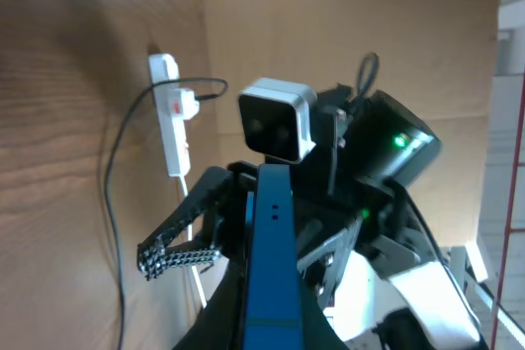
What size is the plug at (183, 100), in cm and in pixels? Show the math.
Real size ~ 4.8 cm
Opposite edges: (183, 88), (183, 119)
Size in pixels = 119 - 88 = 31 px
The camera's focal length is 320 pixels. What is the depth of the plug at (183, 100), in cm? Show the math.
Depth = focal length * real size / size in pixels = 320 * 4.8 / 31 = 49.5 cm
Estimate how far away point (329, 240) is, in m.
0.172
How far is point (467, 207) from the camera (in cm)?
96.9
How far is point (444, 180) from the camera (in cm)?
94.7
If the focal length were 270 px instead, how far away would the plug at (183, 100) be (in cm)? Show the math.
Depth = focal length * real size / size in pixels = 270 * 4.8 / 31 = 41.8 cm
